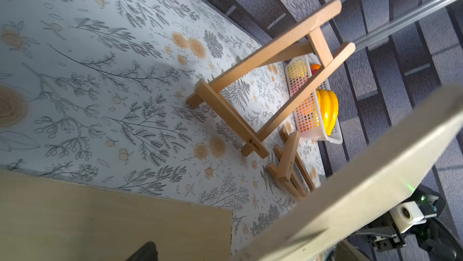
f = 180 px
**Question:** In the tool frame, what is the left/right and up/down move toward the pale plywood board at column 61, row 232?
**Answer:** Left 16.9 centimeters; down 5.6 centimeters

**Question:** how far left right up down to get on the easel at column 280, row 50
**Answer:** Right 5.9 centimeters; up 8.2 centimeters

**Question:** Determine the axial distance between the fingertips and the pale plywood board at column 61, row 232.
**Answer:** About 5.4 centimeters

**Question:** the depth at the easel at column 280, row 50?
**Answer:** About 29.7 centimeters

